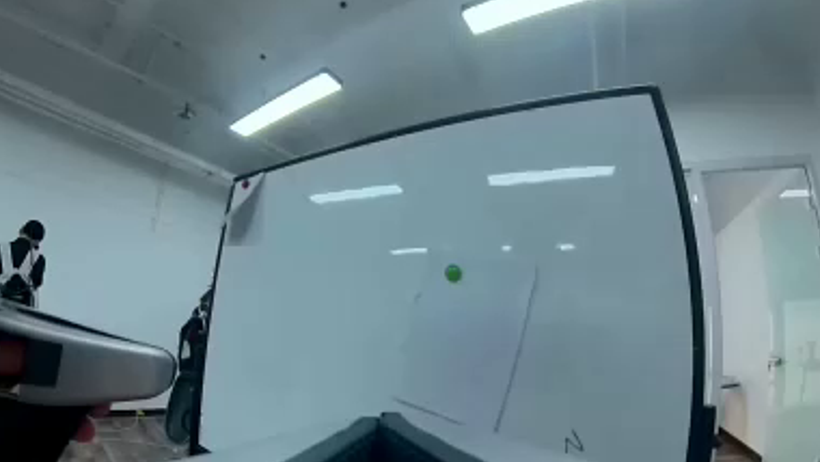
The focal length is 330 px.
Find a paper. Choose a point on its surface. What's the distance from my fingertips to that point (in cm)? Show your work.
Where the fingertips would meet: pixel (359, 403), depth ≈ 10.7 cm
Paper: pixel (469, 318), depth ≈ 56.3 cm
Forward = object depth − fingertip depth = 56.3 − 10.7 = 45.6 cm
Right of the fingertips ≈ 16.6 cm
Down from the fingertips ≈ 6.9 cm
Distance = √(forward² + right² + down²) = √(45.6² + 16.6² + 6.9²) = 49.0 cm
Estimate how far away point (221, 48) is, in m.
2.677
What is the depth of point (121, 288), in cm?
307.9
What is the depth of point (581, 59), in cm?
224.1
